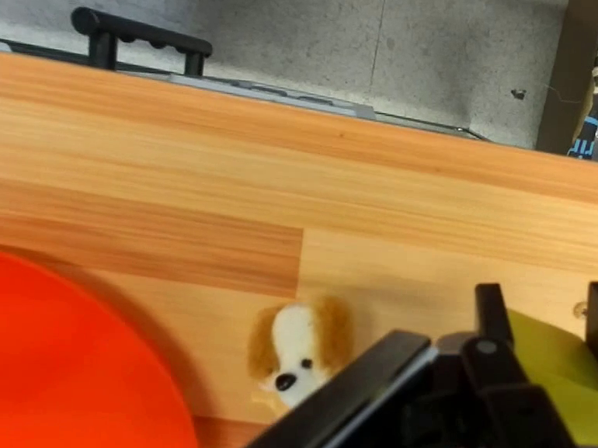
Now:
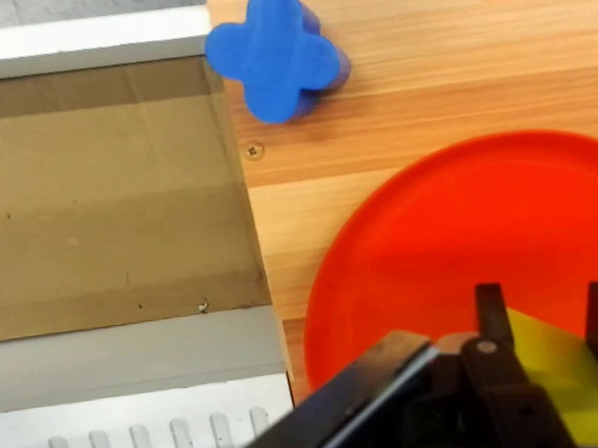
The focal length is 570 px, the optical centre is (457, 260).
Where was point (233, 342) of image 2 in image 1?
out of view
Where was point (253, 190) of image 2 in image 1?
out of view
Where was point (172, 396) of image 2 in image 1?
out of view
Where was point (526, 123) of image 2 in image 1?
[28, 232]
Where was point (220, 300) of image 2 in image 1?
out of view
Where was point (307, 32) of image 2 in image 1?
out of view
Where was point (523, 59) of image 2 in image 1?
[30, 167]
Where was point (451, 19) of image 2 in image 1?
out of view
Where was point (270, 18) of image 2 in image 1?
out of view
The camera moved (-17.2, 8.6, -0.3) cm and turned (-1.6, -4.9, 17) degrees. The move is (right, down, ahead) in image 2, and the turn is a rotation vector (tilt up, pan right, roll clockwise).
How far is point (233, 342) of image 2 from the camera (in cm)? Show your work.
In image 1: out of view, so can't triangulate
Depth by eye: about 31.4 cm
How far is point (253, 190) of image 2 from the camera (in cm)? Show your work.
In image 1: out of view, so can't triangulate
Depth by eye: about 23.8 cm
